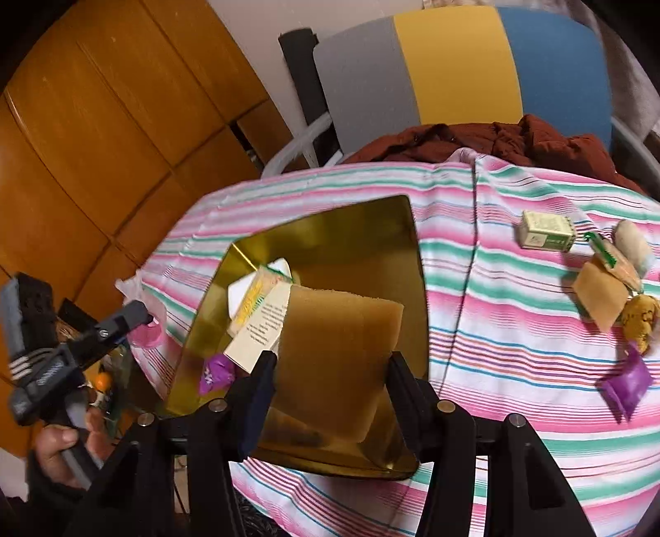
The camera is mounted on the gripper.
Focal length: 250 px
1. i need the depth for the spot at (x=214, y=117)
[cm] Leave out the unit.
92.5
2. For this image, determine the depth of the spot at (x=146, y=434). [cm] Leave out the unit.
5.3
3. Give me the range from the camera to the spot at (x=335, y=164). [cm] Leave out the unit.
98.7
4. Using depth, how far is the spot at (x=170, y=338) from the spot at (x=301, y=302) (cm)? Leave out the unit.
40.2
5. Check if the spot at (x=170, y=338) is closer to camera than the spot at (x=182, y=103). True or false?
True.
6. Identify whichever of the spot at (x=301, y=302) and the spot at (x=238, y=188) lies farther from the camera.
spot at (x=238, y=188)
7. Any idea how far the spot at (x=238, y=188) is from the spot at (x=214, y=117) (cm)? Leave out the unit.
63.7
